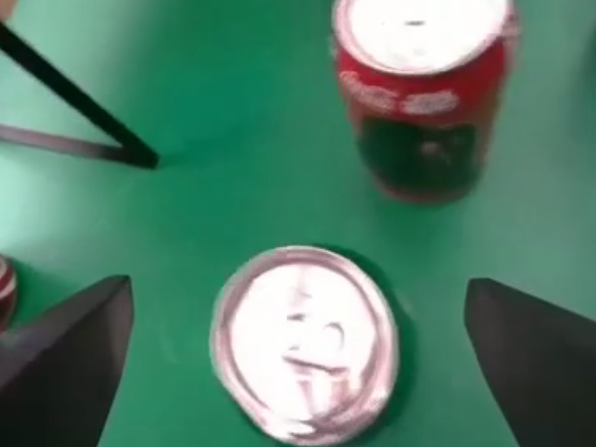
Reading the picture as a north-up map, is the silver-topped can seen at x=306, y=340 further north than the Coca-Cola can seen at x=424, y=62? no
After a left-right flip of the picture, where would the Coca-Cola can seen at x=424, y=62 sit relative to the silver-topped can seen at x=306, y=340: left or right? left
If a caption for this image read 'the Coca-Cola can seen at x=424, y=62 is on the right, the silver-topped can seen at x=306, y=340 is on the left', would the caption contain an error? no
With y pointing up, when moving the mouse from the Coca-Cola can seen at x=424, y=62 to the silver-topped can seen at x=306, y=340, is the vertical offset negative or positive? negative
